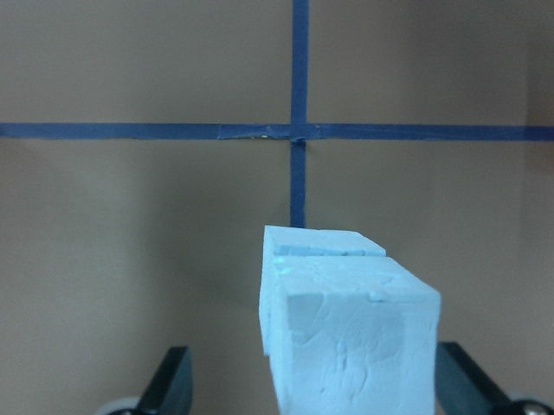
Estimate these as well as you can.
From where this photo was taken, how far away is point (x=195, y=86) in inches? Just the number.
10
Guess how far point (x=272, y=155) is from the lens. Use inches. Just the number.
10
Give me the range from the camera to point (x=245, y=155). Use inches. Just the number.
10
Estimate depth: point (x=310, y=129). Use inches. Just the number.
10
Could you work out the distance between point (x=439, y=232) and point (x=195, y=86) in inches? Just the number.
7
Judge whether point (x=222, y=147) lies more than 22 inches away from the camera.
No.
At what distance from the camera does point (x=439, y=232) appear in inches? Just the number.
10
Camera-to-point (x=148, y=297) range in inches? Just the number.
10
